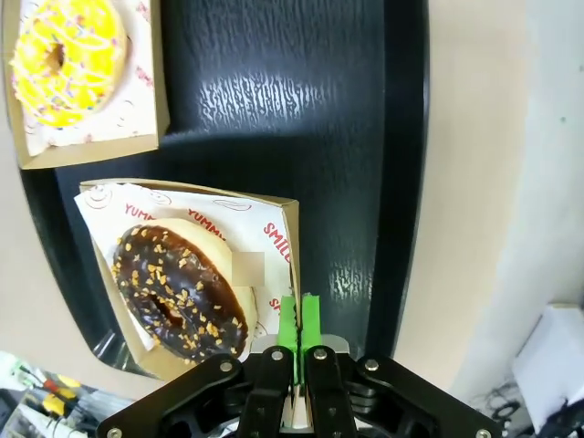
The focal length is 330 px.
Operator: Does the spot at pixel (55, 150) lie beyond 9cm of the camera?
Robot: Yes.
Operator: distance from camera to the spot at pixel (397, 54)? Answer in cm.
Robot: 16cm.
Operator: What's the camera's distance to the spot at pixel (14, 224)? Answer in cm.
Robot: 26cm.
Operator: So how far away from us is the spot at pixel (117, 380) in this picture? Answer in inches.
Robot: 14in.
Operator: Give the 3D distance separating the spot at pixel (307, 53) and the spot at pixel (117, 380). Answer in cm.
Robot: 42cm.
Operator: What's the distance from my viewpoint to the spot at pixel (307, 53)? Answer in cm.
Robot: 17cm.
